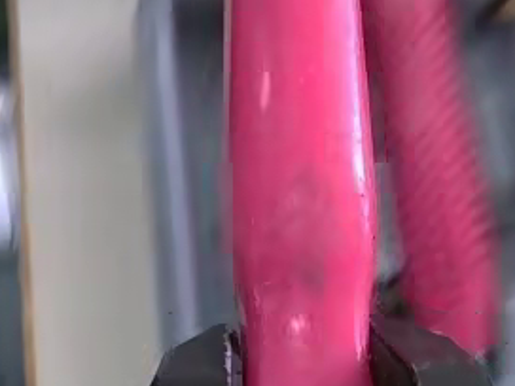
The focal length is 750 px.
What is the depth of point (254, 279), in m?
0.089
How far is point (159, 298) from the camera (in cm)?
18.6
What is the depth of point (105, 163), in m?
0.210
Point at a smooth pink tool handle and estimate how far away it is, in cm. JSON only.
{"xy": [294, 152], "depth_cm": 9.2}
